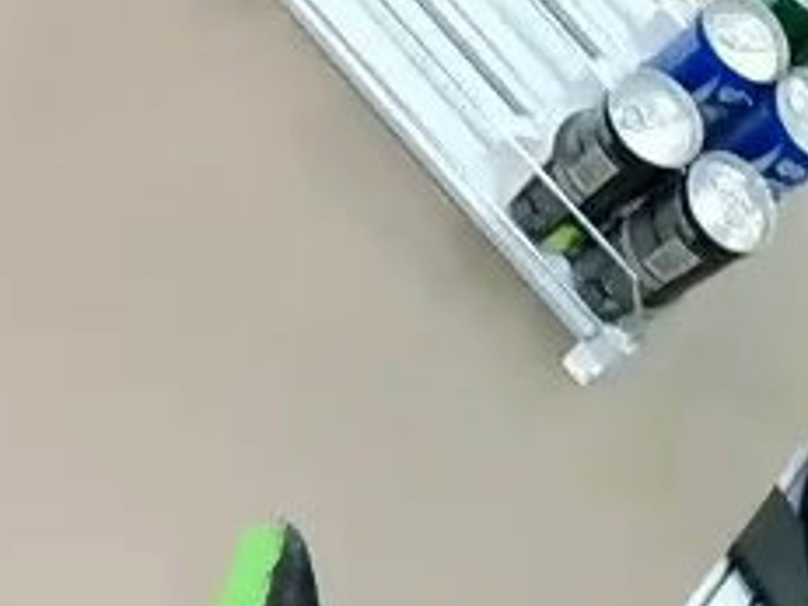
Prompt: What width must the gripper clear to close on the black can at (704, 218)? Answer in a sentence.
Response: The span of the black can at (704, 218) from edge to edge is 1.9 inches.

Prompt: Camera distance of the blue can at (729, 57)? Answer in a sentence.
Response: The estimated depth of the blue can at (729, 57) from the camera is 24.7 inches.

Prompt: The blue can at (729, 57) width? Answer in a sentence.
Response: The width across the blue can at (729, 57) works out to 2.3 inches.

